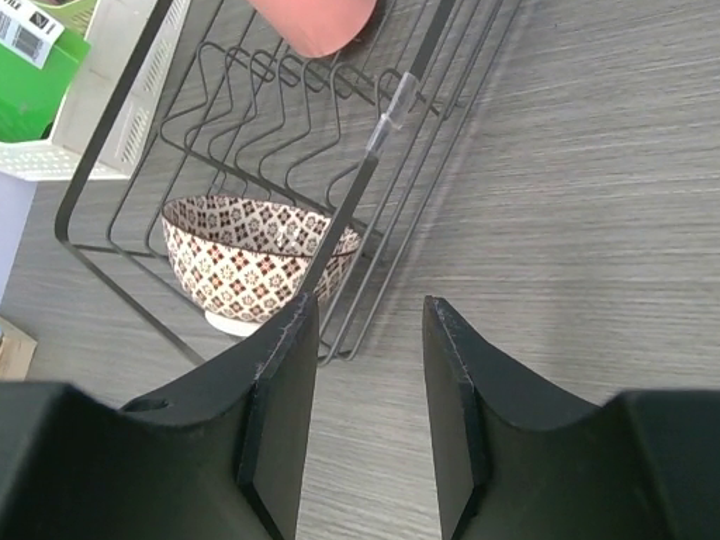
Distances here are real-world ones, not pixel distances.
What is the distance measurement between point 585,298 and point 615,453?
26.4 cm

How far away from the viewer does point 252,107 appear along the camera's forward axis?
0.489 m

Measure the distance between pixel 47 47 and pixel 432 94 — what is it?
1.146 ft

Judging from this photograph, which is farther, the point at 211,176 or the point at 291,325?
the point at 211,176

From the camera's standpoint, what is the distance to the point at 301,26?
0.384m

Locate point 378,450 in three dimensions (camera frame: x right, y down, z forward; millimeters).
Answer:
(12, 107, 332)

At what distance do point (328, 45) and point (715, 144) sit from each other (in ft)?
0.871

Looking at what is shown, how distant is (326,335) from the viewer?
37.0 centimetres

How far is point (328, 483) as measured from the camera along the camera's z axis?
347mm

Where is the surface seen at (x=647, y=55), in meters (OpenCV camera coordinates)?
(0.159, -0.119, 0.293)

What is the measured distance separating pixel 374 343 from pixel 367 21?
0.253 m

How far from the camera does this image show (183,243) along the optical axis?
0.912ft

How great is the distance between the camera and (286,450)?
100mm

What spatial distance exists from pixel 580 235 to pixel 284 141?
25.6 cm

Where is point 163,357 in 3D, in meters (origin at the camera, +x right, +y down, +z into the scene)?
(-0.165, 0.073, 0.471)

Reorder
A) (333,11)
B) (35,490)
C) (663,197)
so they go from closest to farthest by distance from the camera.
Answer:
1. (35,490)
2. (663,197)
3. (333,11)

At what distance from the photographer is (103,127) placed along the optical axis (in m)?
0.399

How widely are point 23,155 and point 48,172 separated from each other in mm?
54

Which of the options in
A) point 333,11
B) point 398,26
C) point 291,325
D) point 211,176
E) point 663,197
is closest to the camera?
point 291,325

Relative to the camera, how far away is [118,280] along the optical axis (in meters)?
0.541

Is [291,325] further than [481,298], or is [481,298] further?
[481,298]

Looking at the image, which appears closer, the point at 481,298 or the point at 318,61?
the point at 481,298

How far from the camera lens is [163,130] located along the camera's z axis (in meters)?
0.566
